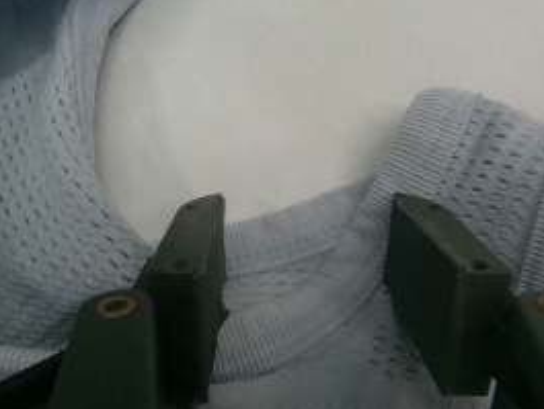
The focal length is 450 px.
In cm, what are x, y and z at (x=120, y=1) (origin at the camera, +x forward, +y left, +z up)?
(13.7, 4.7, 6.3)

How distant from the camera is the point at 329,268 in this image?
9.5 cm

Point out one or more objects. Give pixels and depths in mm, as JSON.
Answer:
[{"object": "ribbed neckband", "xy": [311, 309], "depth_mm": 92}]

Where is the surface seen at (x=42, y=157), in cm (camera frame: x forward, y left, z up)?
(9.7, 5.1, 1.0)

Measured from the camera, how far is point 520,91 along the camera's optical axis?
0.130 meters

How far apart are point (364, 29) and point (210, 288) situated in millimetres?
98

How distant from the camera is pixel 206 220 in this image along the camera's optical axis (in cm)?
8.6

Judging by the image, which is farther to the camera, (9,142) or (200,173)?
(200,173)

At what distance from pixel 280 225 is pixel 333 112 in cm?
4.6

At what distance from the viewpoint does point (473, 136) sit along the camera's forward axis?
3.63 inches

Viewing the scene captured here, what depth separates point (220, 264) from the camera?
3.54 inches

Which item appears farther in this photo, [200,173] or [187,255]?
[200,173]

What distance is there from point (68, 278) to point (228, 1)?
0.097m

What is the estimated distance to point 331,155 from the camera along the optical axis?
0.408 feet

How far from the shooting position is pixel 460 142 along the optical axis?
0.304ft

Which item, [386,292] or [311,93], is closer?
[386,292]

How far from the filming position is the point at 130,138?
0.126m

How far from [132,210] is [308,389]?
0.213 feet
